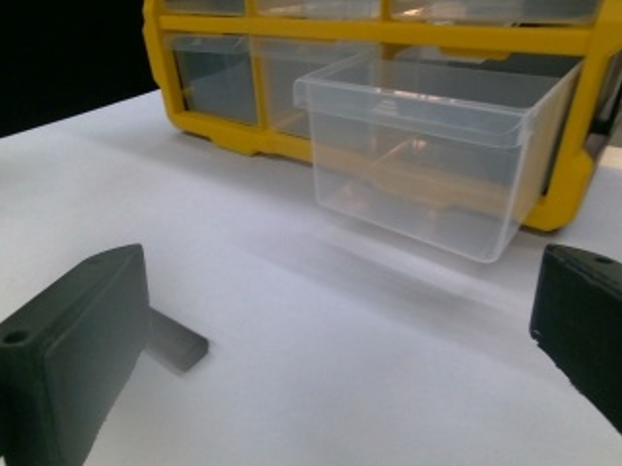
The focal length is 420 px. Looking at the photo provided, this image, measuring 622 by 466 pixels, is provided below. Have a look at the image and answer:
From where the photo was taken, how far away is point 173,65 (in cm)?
42.6

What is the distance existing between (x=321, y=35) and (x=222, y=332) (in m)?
0.215

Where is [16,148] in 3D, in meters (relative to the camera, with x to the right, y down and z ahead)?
(-0.326, -0.094, 0.457)

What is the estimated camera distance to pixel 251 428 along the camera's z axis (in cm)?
17.0

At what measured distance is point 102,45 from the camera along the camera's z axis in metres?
0.916

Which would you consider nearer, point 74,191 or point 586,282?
point 586,282

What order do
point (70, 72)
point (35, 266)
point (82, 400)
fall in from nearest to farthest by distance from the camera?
1. point (82, 400)
2. point (35, 266)
3. point (70, 72)

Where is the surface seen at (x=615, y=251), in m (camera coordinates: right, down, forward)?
(0.178, 0.011, 0.248)

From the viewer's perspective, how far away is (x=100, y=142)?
17.85 inches

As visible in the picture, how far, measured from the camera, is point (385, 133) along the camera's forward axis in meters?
0.209

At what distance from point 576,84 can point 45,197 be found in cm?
38.8

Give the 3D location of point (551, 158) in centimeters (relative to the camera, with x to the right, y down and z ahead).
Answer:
(13.7, -4.3, 24.3)

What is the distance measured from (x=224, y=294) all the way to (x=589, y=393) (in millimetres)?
190

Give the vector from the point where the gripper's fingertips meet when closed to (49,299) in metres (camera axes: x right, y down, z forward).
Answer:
(-0.049, 0.005, -0.044)

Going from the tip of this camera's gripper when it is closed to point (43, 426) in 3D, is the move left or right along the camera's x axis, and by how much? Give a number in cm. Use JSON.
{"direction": "left", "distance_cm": 4.5}

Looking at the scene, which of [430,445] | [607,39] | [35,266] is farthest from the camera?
[35,266]

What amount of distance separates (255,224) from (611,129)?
24.3 cm

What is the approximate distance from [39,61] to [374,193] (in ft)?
2.919

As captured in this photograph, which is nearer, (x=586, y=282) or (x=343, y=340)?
(x=586, y=282)

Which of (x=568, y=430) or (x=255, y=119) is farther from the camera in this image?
(x=255, y=119)

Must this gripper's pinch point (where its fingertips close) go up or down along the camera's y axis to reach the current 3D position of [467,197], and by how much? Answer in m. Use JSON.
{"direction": "up", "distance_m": 0.023}

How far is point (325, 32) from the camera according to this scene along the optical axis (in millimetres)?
295

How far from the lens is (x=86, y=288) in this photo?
2.81 inches

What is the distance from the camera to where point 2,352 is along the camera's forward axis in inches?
2.21

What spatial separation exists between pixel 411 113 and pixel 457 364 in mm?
113

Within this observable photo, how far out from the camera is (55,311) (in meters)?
0.065

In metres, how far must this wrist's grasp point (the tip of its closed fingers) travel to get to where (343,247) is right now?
0.157
